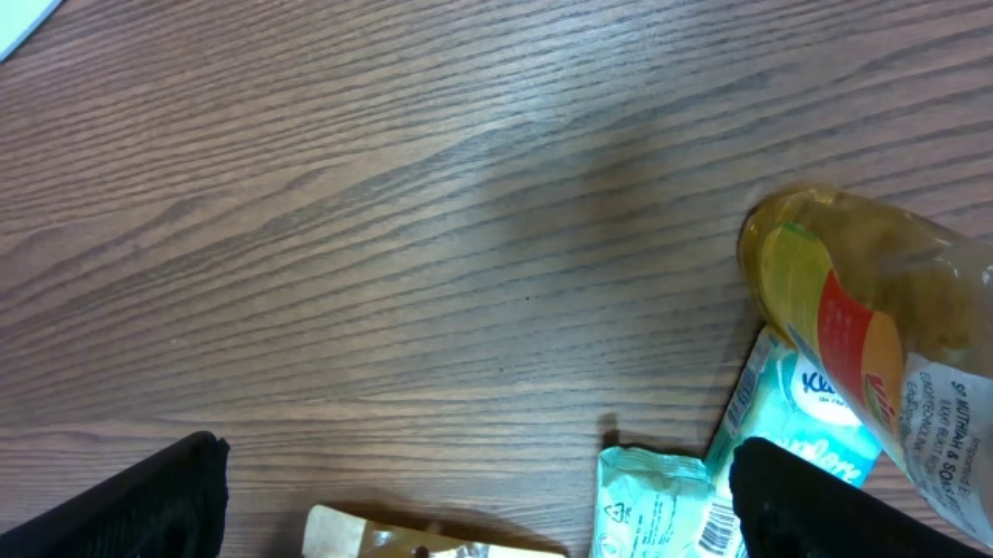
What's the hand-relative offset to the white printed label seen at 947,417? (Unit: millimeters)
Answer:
Right 81 millimeters, up 12 millimeters, back 1 millimeter
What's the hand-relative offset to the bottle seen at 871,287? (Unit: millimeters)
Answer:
Right 86 millimeters, up 22 millimeters, forward 31 millimeters
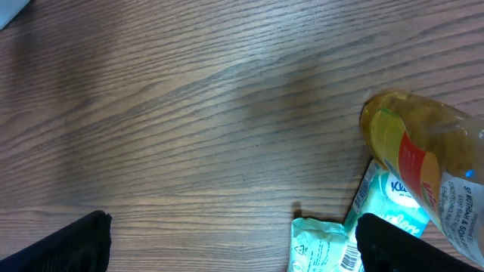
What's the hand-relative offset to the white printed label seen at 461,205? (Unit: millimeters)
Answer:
Right 81 millimeters, up 11 millimeters, back 1 millimeter
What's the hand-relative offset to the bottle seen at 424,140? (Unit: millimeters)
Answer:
Right 87 millimeters, up 21 millimeters, forward 32 millimeters
